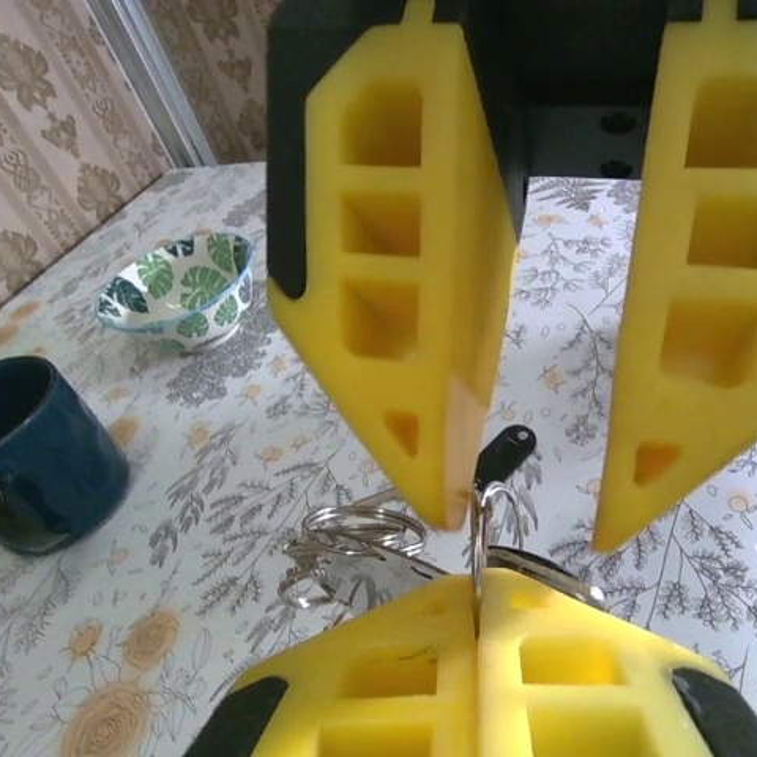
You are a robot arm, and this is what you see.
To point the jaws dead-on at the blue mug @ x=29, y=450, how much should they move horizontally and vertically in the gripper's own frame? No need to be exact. 23cm to the left, 10cm down
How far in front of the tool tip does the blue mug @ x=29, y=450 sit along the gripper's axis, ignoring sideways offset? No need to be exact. 20cm
